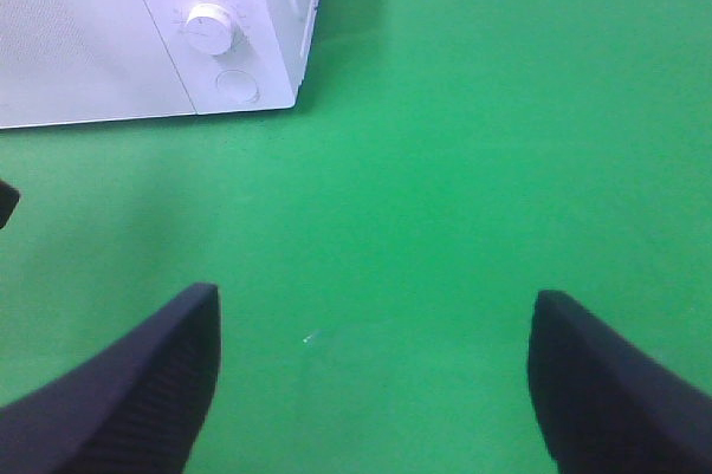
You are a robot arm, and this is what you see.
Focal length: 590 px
<question>Moving the round button near (208, 27) which way, right or left, would make it more off-centre in the picture?</question>
<answer>Left.</answer>
<question>Swiping the round button near (208, 27) away from the gripper: right or left, from the camera's view?</question>
<answer>Left.</answer>
<question>To keep the part of the microwave near (140, 13) in the shot while discarding one half, left or right, which half goes?</question>
<answer>Right.</answer>
